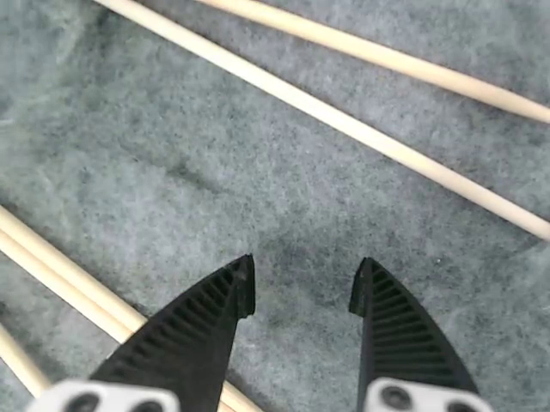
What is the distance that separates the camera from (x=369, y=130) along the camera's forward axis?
0.133 metres

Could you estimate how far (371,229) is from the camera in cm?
13.5

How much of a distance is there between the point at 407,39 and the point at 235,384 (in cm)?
13.4

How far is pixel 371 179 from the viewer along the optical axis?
13.4cm

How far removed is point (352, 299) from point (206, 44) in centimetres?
9.7

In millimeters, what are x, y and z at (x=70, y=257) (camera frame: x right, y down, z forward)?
(-74, 18, 135)

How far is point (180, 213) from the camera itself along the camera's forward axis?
134 mm

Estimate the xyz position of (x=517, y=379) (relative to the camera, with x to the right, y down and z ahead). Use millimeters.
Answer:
(82, 60, 135)

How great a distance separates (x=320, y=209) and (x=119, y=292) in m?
0.075

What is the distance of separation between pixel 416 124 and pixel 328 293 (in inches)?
2.60

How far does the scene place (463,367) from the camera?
0.083 meters

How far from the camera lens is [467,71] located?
0.437 ft

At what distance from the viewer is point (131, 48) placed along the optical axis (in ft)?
0.436

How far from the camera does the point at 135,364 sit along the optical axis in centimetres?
8.2

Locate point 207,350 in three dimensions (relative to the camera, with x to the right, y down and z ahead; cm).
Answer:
(-1.7, 3.3, 8.9)

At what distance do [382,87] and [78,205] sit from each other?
11.2 cm

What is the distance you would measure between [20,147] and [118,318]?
68 mm

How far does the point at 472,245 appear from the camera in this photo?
5.30 inches
